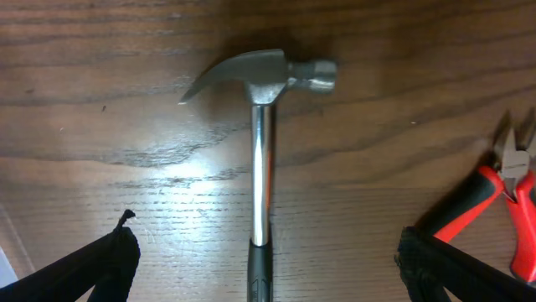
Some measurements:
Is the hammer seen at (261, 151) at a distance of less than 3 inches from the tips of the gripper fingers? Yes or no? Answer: yes
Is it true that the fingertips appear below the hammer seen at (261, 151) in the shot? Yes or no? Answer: yes
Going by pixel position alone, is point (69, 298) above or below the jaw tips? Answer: below
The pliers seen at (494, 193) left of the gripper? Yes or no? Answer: no
